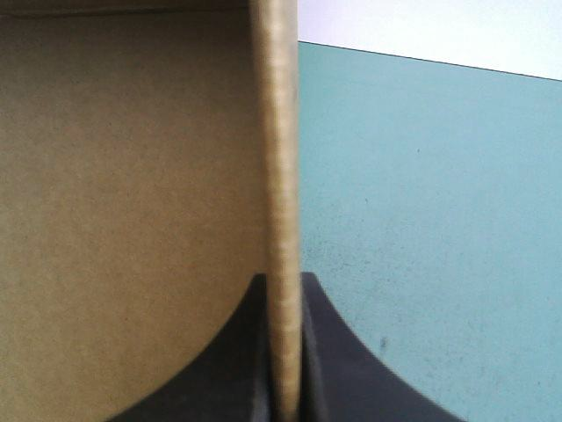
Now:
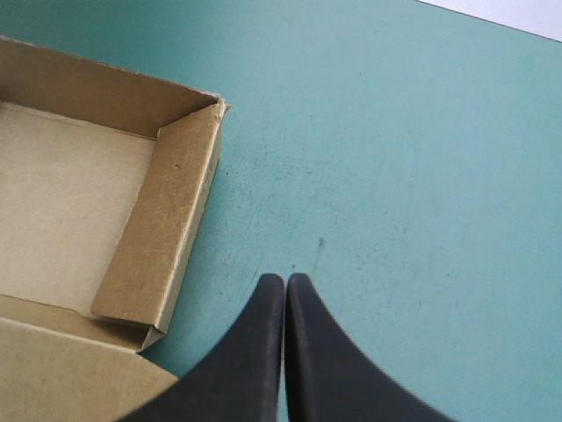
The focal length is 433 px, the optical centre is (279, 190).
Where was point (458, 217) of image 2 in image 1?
[547, 311]
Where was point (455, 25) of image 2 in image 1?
[524, 90]
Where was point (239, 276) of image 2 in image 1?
hidden
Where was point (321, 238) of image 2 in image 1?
[384, 338]
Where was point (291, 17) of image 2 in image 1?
[343, 100]
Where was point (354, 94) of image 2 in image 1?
[413, 173]
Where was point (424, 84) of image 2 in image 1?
[493, 157]
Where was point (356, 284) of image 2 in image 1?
[427, 394]
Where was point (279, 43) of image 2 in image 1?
[331, 127]
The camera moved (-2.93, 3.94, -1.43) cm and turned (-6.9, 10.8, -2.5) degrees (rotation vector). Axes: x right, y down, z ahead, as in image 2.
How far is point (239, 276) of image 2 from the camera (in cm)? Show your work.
Match in image 1: hidden, so can't triangulate
Depth ≈ 40.9 cm
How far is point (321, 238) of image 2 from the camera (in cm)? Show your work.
Match in image 1: (384, 338)
Lens distortion: small
Without the rotation = (384, 338) rotated by (6.9, -10.8, 2.5) degrees = (293, 281)
Shift in y = 281 - 238 = 43 px
Pixels from centre = 281 - 190 = 91 px
Depth = (focal length · move down - pixels from centre · move ahead) / shift = (433 · 3.94 - 91 · (-1.43)) / 43 = (1706.02 - (-130.13)) / 43 = 1836.15 / 43 = 42.7 cm
